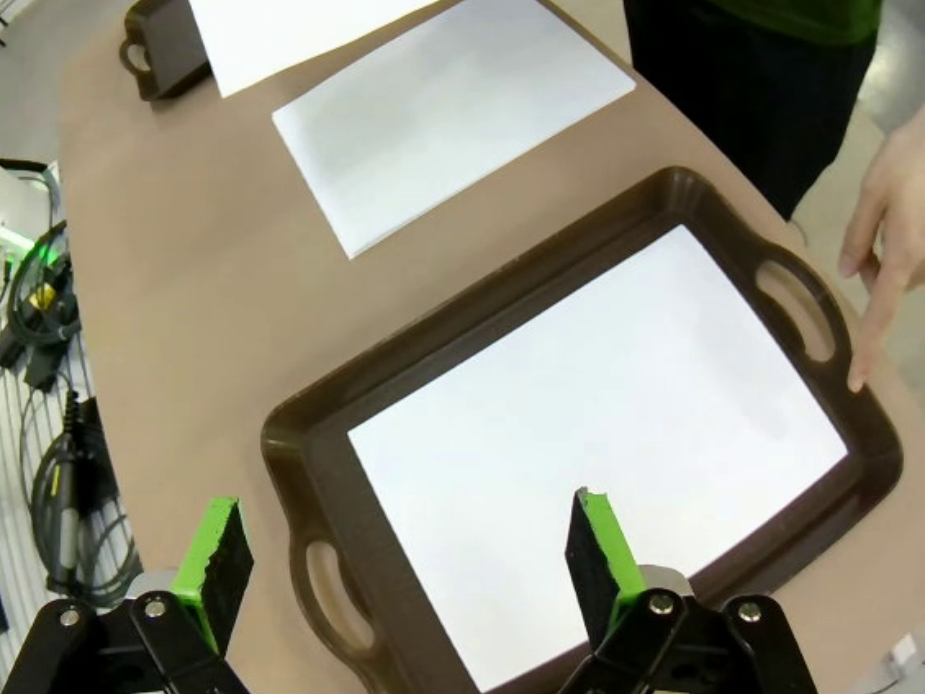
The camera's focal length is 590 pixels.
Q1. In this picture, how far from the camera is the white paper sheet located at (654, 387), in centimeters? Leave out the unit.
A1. 37.3

